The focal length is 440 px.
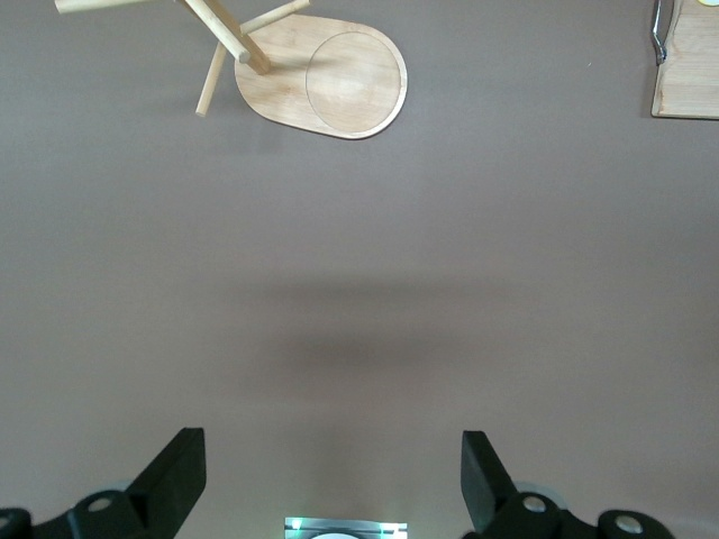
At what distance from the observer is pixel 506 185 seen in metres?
0.572

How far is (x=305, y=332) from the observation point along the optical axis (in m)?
0.622

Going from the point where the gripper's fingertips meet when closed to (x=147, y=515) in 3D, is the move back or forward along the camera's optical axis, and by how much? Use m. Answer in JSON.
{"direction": "back", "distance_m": 0.051}

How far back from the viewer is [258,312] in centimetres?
61.8

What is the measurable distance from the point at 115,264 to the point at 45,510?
43.5 centimetres

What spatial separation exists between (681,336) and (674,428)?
0.471 ft

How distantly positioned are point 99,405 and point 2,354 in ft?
0.520

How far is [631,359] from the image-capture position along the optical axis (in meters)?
0.616

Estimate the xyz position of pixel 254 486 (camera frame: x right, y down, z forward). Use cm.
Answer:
(-17.0, 33.2, 67.6)

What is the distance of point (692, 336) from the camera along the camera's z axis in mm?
606

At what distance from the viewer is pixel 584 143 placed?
558 millimetres

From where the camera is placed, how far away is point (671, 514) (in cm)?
66.5

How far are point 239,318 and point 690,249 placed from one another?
2.052 feet

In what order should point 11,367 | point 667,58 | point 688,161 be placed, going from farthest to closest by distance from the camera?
point 11,367 > point 688,161 > point 667,58

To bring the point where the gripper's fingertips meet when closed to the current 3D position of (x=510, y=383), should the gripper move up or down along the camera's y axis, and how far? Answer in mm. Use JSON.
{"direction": "down", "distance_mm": 96}

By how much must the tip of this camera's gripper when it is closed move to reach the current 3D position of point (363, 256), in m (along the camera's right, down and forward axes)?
(0.011, -0.086, 0.433)

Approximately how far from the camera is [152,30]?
0.546m

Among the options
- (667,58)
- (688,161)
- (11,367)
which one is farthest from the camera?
(11,367)

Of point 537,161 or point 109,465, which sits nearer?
point 537,161

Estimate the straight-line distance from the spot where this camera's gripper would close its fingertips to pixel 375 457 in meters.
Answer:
0.541

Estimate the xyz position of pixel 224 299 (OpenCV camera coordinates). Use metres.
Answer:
(-0.196, 0.035, 0.616)

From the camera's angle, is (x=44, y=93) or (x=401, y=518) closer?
(x=44, y=93)

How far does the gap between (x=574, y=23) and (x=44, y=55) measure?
2.200 feet

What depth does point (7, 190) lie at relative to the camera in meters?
0.592

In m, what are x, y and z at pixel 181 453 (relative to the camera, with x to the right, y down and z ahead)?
(-0.055, 0.054, 0.131)

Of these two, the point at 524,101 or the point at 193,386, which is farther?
the point at 193,386

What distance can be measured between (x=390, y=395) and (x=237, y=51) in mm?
493
